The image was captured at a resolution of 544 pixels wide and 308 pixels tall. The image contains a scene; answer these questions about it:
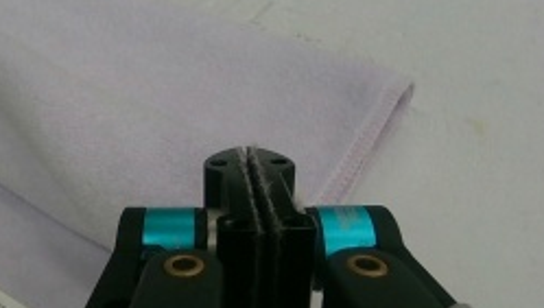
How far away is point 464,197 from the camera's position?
7.49 inches

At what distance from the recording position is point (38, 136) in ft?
0.524

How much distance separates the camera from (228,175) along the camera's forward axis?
0.096 meters

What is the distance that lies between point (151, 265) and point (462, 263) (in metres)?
0.132

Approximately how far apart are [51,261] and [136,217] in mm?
100

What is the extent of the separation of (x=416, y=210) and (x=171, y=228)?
124 millimetres

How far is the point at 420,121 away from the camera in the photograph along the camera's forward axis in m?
0.218

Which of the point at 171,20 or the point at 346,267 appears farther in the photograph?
the point at 171,20

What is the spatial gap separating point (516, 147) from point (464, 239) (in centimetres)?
5.5

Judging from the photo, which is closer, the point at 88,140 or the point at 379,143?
the point at 88,140

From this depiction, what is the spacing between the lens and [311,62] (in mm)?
246

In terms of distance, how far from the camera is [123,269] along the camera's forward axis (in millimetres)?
75

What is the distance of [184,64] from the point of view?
243 millimetres

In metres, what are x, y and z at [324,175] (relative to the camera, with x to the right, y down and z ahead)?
(0.020, 0.009, 0.195)

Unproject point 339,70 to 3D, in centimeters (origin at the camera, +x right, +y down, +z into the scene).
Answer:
(3.2, -4.0, 24.0)

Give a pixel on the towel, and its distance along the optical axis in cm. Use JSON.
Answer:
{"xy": [5, 75], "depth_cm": 17.7}

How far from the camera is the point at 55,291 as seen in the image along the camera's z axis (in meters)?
0.154

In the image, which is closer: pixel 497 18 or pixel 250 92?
pixel 250 92
